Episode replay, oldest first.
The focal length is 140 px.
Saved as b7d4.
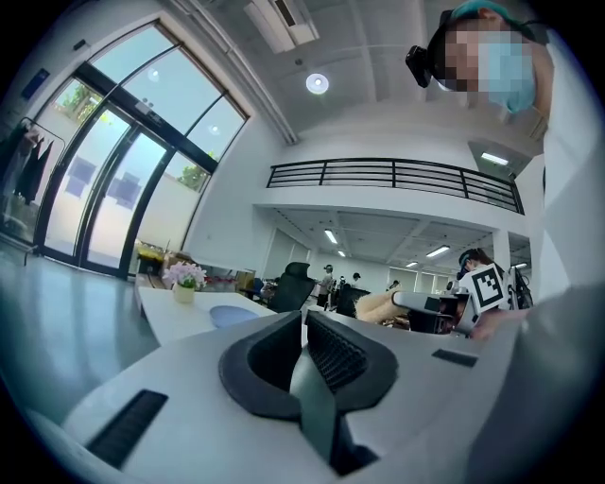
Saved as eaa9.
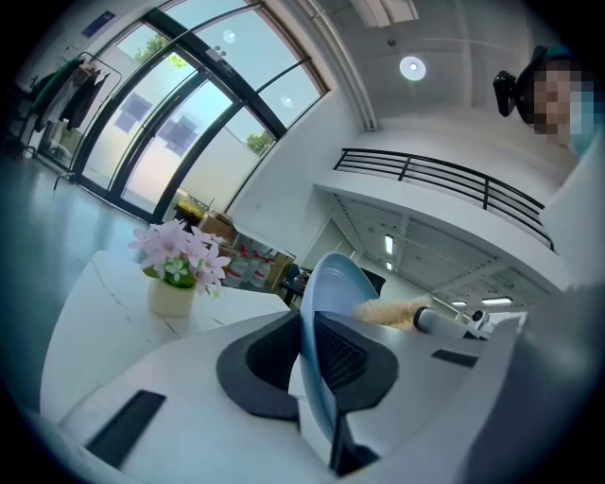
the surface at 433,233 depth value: 2.21 m
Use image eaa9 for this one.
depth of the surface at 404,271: 4.88 m
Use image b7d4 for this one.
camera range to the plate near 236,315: 0.64 m
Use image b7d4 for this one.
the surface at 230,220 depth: 2.94 m
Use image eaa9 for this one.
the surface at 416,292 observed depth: 4.21 m
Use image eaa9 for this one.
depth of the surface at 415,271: 4.27 m
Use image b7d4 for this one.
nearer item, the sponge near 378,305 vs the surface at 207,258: the sponge near 378,305
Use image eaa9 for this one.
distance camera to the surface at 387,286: 4.84 m
